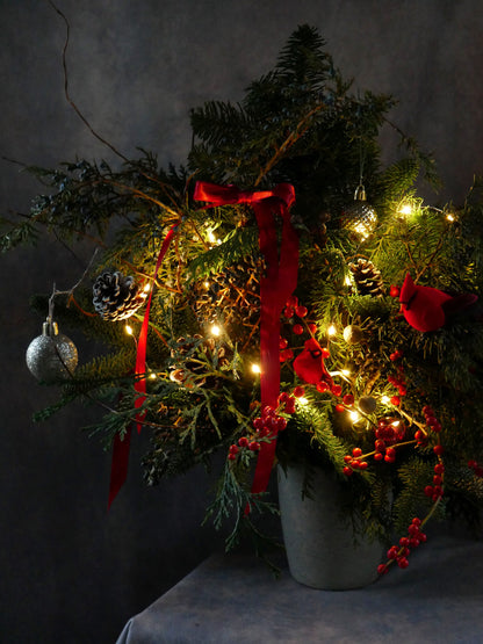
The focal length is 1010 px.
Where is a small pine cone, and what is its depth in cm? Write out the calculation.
Position in the image: (116, 296)
Edges: (92, 290), (143, 302)
Apparent size = sqrt((143 - 92)^2 + (302 - 290)^2) = 52 px
Real size ≈ 6.1 cm
Depth = focal length * real size / apparent size = 1010 * 6.1 / 52 = 118.5 cm
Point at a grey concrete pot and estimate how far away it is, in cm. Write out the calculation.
Position in the image: (323, 535)
Edges: (279, 465), (354, 587)
Apparent size = sqrt((354 - 279)^2 + (587 - 465)^2) = 143 px
Real size ≈ 17.8 cm
Depth = focal length * real size / apparent size = 1010 * 17.8 / 143 = 125.7 cm
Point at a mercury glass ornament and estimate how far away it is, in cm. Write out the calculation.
Position in the image: (51, 354)
Edges: (50, 320), (51, 382)
Apparent size = sqrt((51 - 50)^2 + (382 - 320)^2) = 62 px
Real size ≈ 7.4 cm
Depth = focal length * real size / apparent size = 1010 * 7.4 / 62 = 120.5 cm
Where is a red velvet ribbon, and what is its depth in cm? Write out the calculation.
Position in the image: (268, 288)
Edges: (261, 193), (266, 487)
Apparent size = sqrt((266 - 261)^2 + (487 - 193)^2) = 294 px
Real size ≈ 32.6 cm
Depth = focal length * real size / apparent size = 1010 * 32.6 / 294 = 112.0 cm
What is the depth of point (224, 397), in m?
1.151
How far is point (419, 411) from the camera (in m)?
1.150
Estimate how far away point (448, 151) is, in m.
1.547
